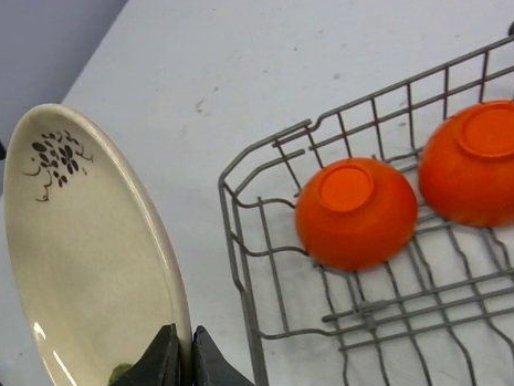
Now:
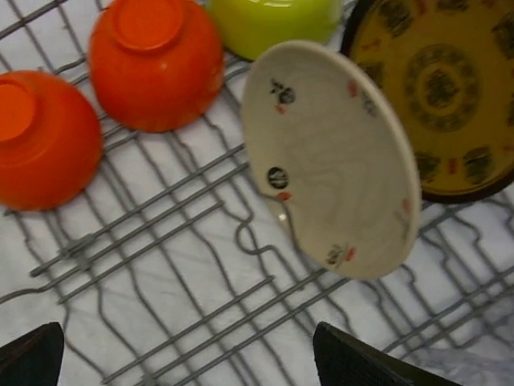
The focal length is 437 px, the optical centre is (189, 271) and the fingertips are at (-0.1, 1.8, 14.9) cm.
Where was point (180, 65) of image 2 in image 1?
out of view
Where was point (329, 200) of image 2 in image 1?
out of view
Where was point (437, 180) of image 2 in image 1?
out of view
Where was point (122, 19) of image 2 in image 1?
[469, 127]
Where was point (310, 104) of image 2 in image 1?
out of view
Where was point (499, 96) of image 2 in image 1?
out of view
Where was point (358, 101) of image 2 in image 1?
out of view
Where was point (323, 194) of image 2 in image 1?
out of view
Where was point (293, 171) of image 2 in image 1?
out of view
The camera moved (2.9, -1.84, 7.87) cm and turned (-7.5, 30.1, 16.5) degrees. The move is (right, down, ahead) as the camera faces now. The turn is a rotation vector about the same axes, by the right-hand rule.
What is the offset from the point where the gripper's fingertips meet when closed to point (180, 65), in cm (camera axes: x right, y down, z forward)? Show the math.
Same point in image 1: out of view, so can't triangulate
Estimated depth ≈ 30.4 cm
Right of the camera = (x − centre x) × depth / focal length = (180 − 189) × 30.4 / 437 = -0.6 cm
Down from the camera = (y − centre y) × depth / focal length = (65 − 271) × 30.4 / 437 = -14.3 cm
From the fingertips = (right, down, depth) − fingertips = (-0.6, -14.3, 30.4) − (-0.1, 1.8, 14.9) = (-0.5, -16.1, 15.5) cm
Between the fingers? no
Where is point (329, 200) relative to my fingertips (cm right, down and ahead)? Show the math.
Same point in image 1: out of view, so can't triangulate
Estimated depth ≈ 29.0 cm
Right of the camera = (x − centre x) × depth / focal length = (329 − 189) × 29.0 / 437 = 9.3 cm
Down from the camera = (y − centre y) × depth / focal length = (200 − 271) × 29.0 / 437 = -4.7 cm
From the fingertips = (right, down, depth) − fingertips = (9.3, -4.7, 29.0) − (-0.1, 1.8, 14.9) = (9.4, -6.5, 14.1) cm
Between the fingers? no
